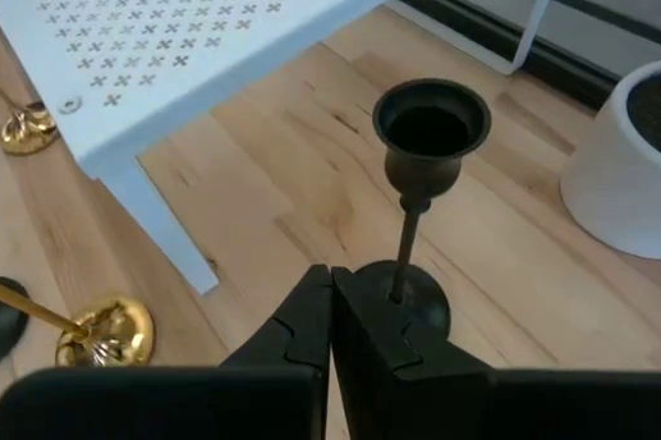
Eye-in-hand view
To shove the gold holder at (30, 132) toward the middle of the image, which side of it do you press on, right or left?
A: right B: left
Answer: B: left
If the black candle stick holder at (431, 114) is the target, which direction of camera turn would worsen the aim, left or right?
A: right B: left
Answer: B: left
Panning which way, right or left, would bring the gold holder at (30, 132) through the centre of the view before it exits?
A: right B: left
Answer: B: left
